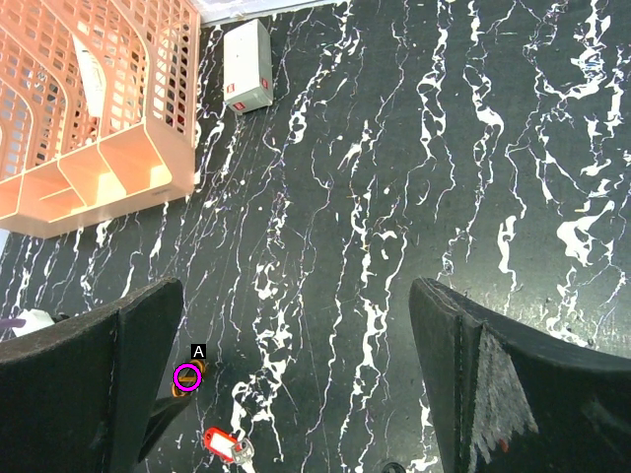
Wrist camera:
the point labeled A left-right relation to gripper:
Left
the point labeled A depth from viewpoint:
17.6 inches
